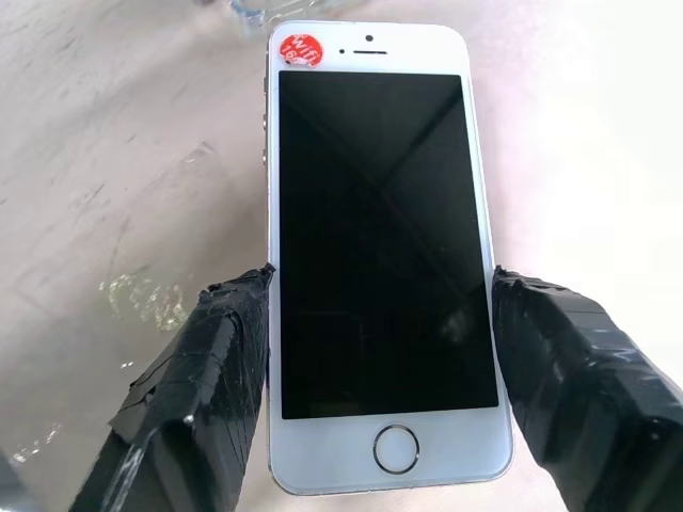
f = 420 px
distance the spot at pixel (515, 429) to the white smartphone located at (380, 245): 2 inches.
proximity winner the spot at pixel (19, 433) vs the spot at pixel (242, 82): The spot at pixel (19, 433).
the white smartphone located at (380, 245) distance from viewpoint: 4 inches.
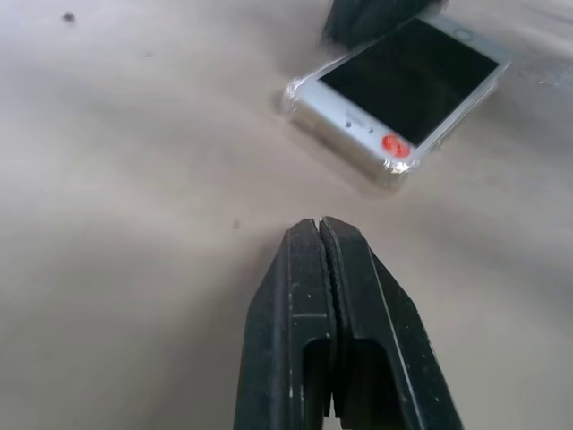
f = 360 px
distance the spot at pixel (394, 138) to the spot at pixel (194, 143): 3 inches.
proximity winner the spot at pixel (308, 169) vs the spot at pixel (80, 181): The spot at pixel (80, 181).
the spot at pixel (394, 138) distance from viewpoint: 5 inches.
